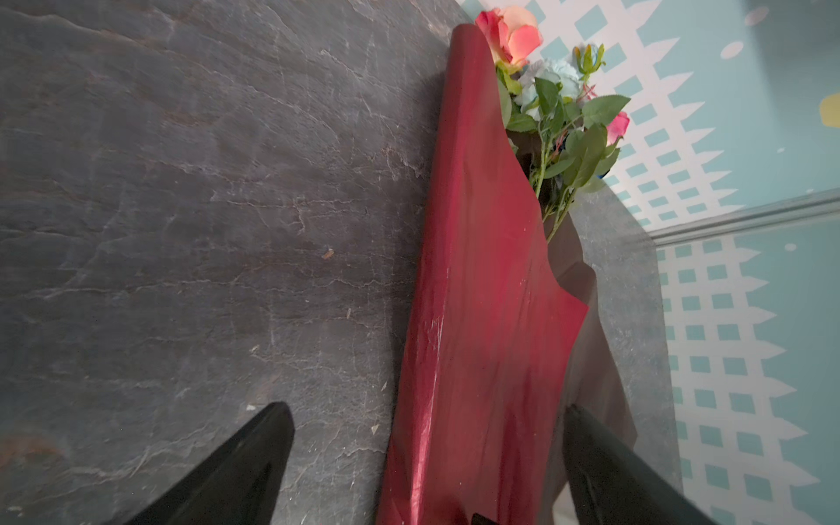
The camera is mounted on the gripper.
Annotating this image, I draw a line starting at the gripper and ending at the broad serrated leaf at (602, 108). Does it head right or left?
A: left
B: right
B
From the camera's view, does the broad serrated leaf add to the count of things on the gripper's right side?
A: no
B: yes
B
